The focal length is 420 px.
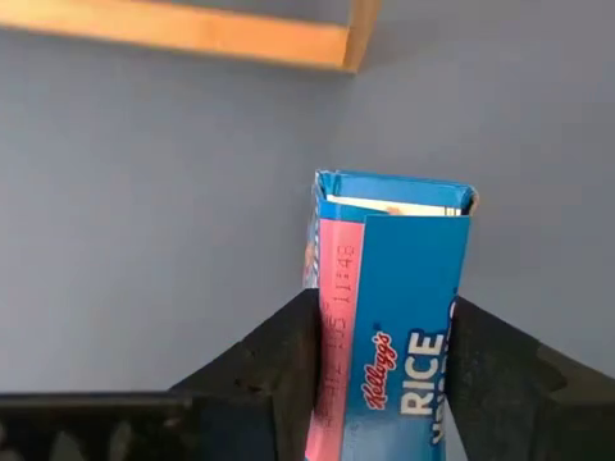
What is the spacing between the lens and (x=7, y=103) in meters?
0.222

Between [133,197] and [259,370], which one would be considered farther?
[133,197]

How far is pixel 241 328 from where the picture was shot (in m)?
0.232

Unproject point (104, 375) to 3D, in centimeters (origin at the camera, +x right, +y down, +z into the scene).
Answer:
(-11.1, 8.0, 23.4)

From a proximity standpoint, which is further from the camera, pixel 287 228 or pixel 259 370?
pixel 287 228

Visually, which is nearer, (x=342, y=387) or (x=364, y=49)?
(x=342, y=387)

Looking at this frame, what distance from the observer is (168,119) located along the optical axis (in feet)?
0.730

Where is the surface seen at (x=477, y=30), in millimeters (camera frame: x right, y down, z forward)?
(91, -108, 216)

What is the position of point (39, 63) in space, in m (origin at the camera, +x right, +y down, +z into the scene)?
(-0.135, -0.085, 0.220)

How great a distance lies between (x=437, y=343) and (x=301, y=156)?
0.506 feet

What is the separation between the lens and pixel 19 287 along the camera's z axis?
230 mm

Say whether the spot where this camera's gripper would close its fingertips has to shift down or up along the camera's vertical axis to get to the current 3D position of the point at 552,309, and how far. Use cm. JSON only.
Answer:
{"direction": "down", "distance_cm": 2.6}

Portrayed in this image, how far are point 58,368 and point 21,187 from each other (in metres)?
0.098

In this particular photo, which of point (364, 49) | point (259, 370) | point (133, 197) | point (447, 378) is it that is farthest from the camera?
point (133, 197)

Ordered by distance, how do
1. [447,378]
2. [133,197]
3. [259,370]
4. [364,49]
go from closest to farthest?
1. [259,370]
2. [447,378]
3. [364,49]
4. [133,197]

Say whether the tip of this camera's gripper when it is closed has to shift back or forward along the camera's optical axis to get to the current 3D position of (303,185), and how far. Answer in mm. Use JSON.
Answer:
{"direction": "forward", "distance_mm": 116}

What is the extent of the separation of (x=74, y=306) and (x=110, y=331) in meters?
0.023

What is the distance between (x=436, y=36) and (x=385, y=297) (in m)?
0.184

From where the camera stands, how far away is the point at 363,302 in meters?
0.087

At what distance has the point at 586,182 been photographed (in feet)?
0.728

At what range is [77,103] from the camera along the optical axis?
222mm

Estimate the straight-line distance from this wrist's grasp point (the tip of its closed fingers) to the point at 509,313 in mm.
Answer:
158

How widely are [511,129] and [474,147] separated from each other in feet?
0.076

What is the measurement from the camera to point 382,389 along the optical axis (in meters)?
0.089

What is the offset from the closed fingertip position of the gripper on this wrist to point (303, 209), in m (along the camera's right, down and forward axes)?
(-0.021, -0.032, 0.118)

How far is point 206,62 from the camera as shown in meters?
0.219

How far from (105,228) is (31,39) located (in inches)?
3.97
